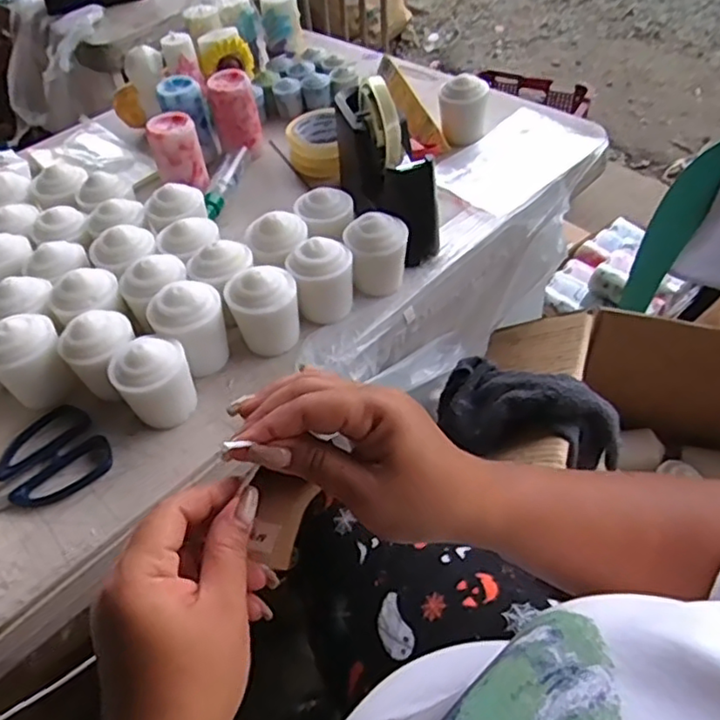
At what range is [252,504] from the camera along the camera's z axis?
29.7cm

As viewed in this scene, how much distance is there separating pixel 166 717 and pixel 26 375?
34.8 centimetres

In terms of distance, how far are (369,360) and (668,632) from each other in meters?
0.361

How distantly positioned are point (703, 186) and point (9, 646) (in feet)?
2.620

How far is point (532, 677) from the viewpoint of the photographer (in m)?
0.256

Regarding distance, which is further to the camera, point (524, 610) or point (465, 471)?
point (524, 610)

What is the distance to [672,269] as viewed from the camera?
79.5cm

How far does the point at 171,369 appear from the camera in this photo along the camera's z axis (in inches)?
18.55

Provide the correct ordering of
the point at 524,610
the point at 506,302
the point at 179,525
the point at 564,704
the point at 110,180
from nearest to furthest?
1. the point at 564,704
2. the point at 179,525
3. the point at 524,610
4. the point at 110,180
5. the point at 506,302

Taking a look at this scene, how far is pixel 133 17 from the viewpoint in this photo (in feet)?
3.796

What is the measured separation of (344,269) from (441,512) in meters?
0.295

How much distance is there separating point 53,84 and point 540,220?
36.65 inches

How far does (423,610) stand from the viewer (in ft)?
1.674

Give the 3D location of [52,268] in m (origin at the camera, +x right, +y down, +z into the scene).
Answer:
(-0.282, -0.084, 0.571)

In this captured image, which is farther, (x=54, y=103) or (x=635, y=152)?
(x=635, y=152)

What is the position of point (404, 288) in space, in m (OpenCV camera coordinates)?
(0.042, -0.068, 0.591)

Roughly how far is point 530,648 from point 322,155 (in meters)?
0.592

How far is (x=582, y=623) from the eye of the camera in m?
0.267

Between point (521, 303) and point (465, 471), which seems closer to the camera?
point (465, 471)

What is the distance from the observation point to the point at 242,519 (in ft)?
0.959

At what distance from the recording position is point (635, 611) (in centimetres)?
26.0

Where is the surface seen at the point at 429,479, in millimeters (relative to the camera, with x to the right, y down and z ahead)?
(32, 55, 286)

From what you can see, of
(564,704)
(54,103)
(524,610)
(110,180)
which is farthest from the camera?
(54,103)
